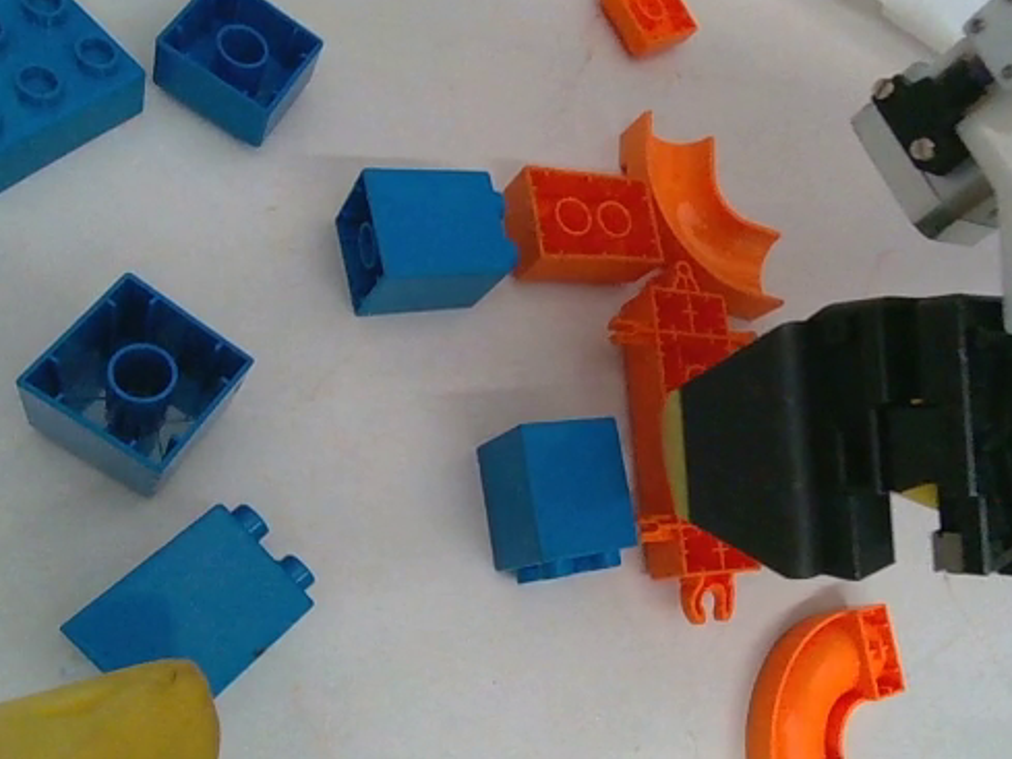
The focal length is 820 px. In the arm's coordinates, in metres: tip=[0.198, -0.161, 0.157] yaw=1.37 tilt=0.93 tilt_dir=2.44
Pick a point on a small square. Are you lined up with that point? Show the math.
Small square: pixel (234, 56)
Spot straight below the gripper: (322, 690)
Gap right in the image ≈ -0.045 m
Gap up in the image ≈ 0.167 m
Image right, in the arm's axes = (cos(yaw), sin(yaw)) = (cos(1.37), sin(1.37)) = (0.199, 0.980)
Image up, in the arm's axes = (-sin(yaw), cos(yaw)) = (-0.980, 0.199)
Move = gap right × image right + gap up × image up = -0.045 × (0.199, 0.980) + 0.167 × (-0.980, 0.199) = (-0.173, -0.011) m
Target = tip + move = (0.198, -0.161) + (-0.173, -0.011) = (0.025, -0.172) m
Distance to move = √((-0.173)² + (-0.011)²) = 0.173 m
Lined up (within 0.02 m)? 0.173 ≥ 0.02, so no
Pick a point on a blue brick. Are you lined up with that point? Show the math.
Blue brick: pixel (36, 79)
Spot straight below the gripper: (322, 690)
Gap right in the image ≈ -0.086 m
Gap up in the image ≈ 0.139 m
Image right, in the arm's axes = (cos(yaw), sin(yaw)) = (cos(1.37), sin(1.37)) = (0.199, 0.980)
Image up, in the arm's axes = (-sin(yaw), cos(yaw)) = (-0.980, 0.199)
Move = gap right × image right + gap up × image up = -0.086 × (0.199, 0.980) + 0.139 × (-0.980, 0.199) = (-0.153, -0.057) m
Target = tip + move = (0.198, -0.161) + (-0.153, -0.057) = (0.045, -0.218) m
Distance to move = √((-0.153)² + (-0.057)²) = 0.163 m
Lined up (within 0.02 m)? 0.163 ≥ 0.02, so no
